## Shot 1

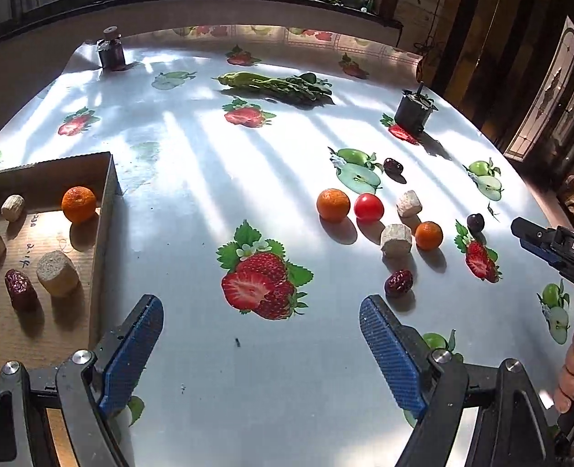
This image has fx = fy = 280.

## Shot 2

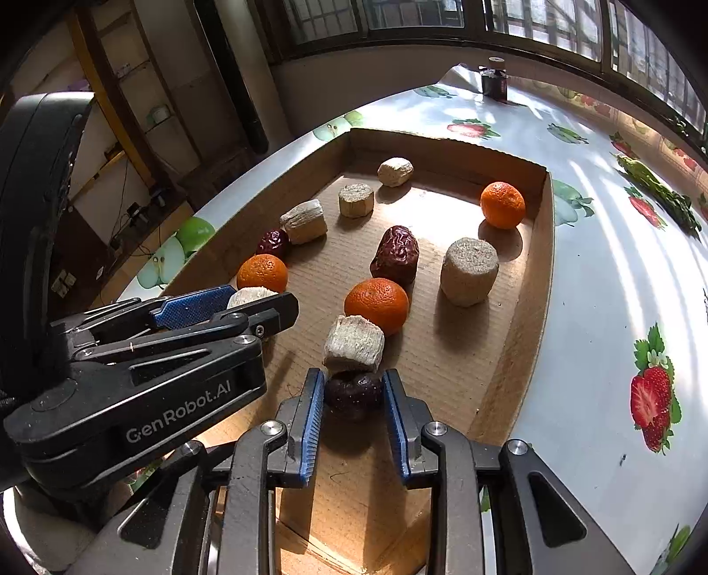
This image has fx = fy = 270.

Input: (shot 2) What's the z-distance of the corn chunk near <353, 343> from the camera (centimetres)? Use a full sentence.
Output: The corn chunk near <353, 343> appears at a camera distance of 12 cm.
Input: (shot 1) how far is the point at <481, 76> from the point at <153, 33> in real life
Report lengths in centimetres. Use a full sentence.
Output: The distance of the point at <153, 33> from the point at <481, 76> is about 139 cm.
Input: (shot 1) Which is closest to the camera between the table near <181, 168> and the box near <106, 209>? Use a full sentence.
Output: Comparing the table near <181, 168> and the box near <106, 209>, the smaller distance from the camera belongs to the box.
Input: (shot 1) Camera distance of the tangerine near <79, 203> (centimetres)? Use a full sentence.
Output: The photo places the tangerine near <79, 203> at a depth of 20 cm.
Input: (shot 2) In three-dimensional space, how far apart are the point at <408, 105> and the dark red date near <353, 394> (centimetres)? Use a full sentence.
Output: The actual distance between the point at <408, 105> and the dark red date near <353, 394> is close to 44 cm.
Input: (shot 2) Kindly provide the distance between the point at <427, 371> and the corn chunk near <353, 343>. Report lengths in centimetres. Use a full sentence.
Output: Between the point at <427, 371> and the corn chunk near <353, 343>, the distance is 4 cm.
